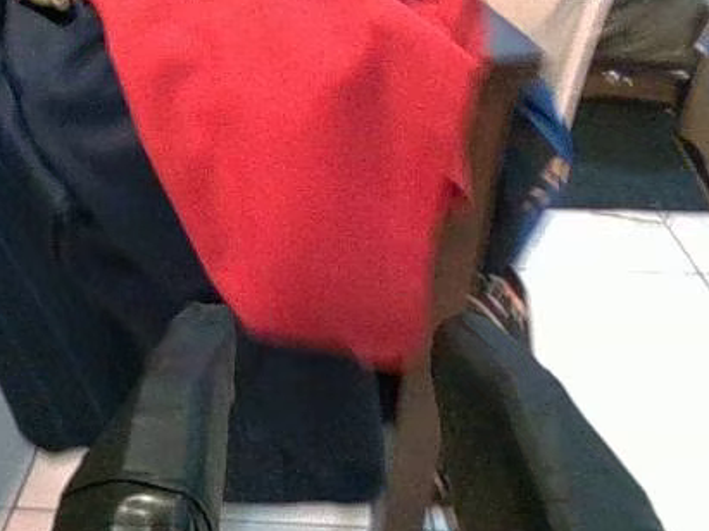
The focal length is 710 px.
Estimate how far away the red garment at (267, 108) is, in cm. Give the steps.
Actual span ≈ 16.7 cm
Edges: (148, 156), (482, 24)
Span in pixels = √((482 − 148)² + (156 − 24)²) = 359 px
Depth = focal length × actual span ÷ span in pixels = 710 × 16.7 ÷ 359 = 33.0 cm
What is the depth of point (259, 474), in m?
0.480
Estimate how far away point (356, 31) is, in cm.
30.8
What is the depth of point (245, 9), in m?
0.321
